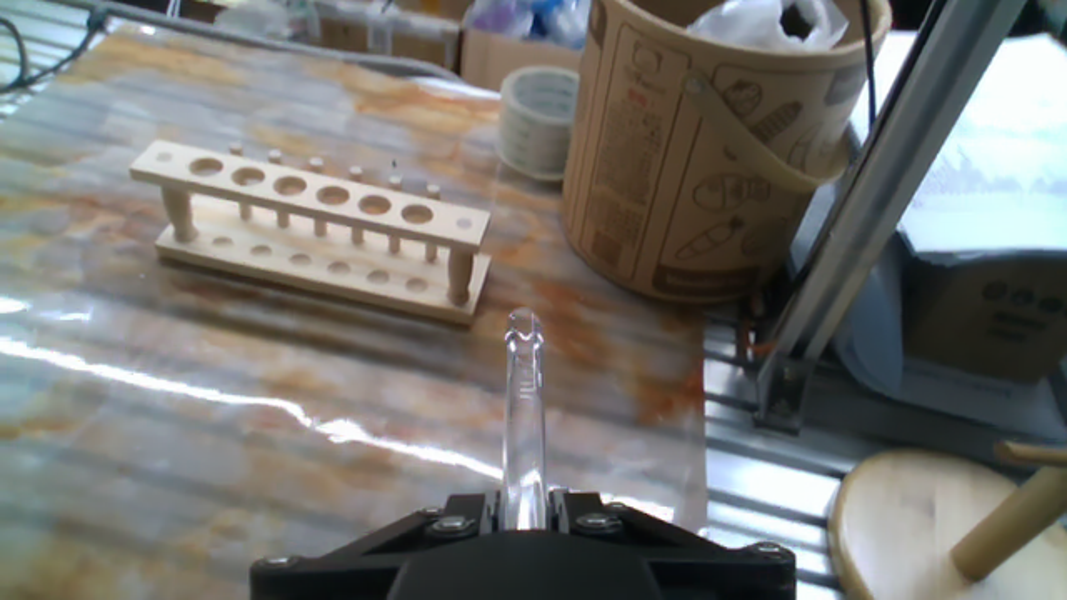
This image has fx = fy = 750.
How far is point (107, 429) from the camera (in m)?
0.455
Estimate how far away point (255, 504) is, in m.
0.435
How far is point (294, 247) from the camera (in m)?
0.568
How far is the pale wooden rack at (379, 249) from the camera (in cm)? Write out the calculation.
True span ~ 23.4 cm
Edges: (162, 191), (489, 263)
Apparent span = sqrt((489 - 162)**2 + (263 - 191)**2) = 335 px
Depth = focal length * true span / apparent span = 750 * 23.4 / 335 = 52.4 cm
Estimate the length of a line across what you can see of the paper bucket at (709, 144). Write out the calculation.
True span ~ 20.1 cm
Edges: (569, 150), (846, 150)
Apparent span = 846 - 569 = 277 px
